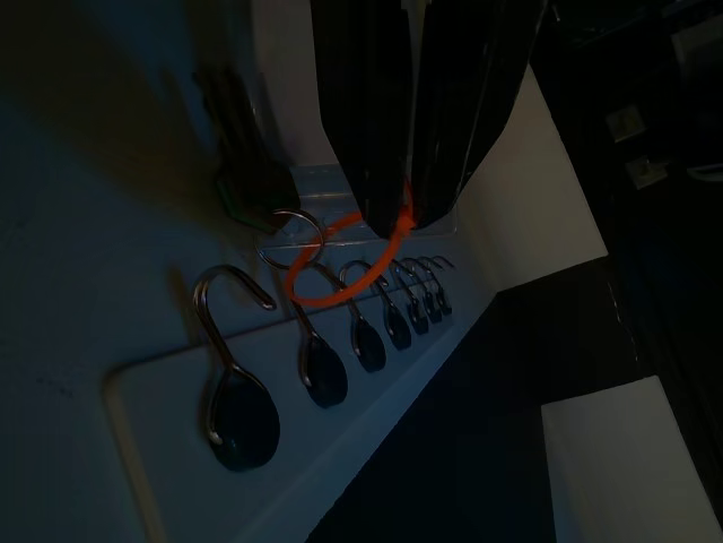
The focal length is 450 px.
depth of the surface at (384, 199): 92 millimetres
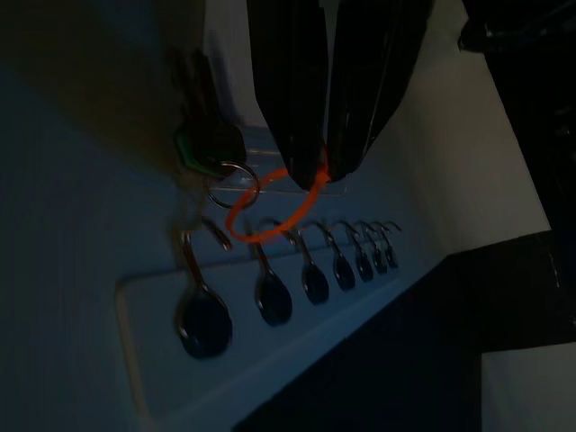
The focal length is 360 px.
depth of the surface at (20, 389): 73 millimetres
